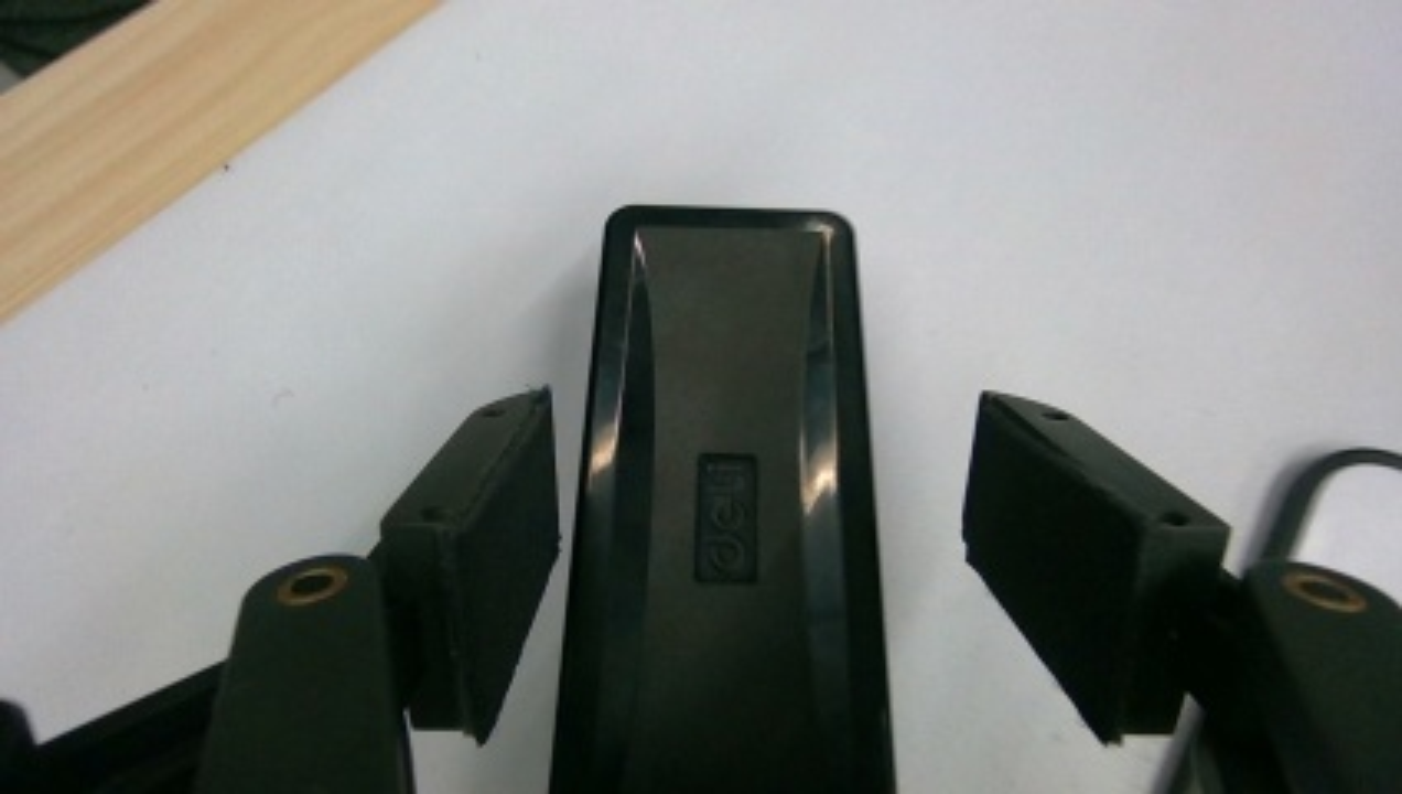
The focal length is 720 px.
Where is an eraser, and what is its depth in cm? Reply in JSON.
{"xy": [729, 497], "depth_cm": 12.1}
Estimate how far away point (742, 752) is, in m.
0.106
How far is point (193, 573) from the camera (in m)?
0.143
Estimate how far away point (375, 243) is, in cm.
17.5
